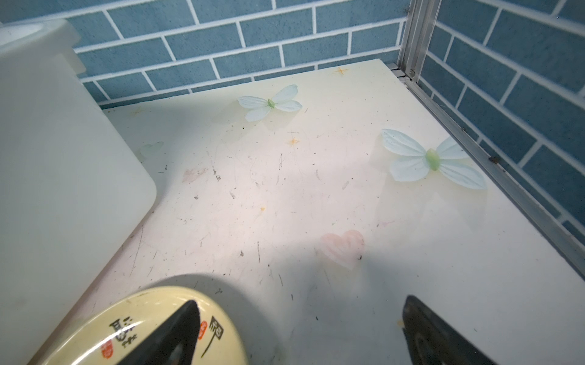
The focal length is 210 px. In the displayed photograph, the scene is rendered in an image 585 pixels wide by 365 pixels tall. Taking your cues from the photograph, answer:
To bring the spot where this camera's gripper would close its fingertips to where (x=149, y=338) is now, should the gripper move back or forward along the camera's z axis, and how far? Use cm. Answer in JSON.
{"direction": "back", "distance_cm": 2.4}

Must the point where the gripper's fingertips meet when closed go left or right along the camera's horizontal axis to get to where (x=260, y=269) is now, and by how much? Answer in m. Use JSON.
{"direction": "left", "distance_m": 0.030}

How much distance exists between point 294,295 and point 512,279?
15.8 centimetres

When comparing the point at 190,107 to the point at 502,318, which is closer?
the point at 502,318

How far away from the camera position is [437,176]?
21.0 cm

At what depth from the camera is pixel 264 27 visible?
1.138 feet

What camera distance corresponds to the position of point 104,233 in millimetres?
176

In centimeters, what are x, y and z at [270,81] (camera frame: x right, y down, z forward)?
(-5.1, -18.9, 38.0)

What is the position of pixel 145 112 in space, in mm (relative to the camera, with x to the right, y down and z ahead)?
(-270, -130, 364)

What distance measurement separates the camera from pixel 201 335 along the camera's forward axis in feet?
0.470

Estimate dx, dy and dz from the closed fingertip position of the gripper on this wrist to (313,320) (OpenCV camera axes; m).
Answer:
(0.013, 0.035, 0.052)

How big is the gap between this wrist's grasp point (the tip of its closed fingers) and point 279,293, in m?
0.070

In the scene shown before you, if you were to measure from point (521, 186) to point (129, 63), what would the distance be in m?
0.612

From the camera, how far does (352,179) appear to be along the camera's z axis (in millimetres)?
219

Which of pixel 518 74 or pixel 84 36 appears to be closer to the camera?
pixel 518 74

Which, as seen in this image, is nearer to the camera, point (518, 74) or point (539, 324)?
point (539, 324)

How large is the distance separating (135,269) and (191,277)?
5.7 centimetres

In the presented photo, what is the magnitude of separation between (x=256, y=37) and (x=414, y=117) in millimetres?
288

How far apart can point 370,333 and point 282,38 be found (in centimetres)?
41.3

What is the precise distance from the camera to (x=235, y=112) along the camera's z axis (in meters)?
0.328

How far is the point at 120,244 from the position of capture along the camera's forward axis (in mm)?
191

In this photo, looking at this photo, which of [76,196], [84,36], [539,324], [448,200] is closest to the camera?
[539,324]

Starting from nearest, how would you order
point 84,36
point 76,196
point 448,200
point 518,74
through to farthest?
point 76,196 < point 448,200 < point 518,74 < point 84,36

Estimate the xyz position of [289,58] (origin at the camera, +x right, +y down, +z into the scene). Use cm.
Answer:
(-1.5, -23.3, 38.5)

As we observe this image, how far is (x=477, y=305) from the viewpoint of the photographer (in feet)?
0.461

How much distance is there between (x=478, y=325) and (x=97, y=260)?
0.957 ft

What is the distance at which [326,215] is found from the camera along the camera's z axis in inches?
7.72
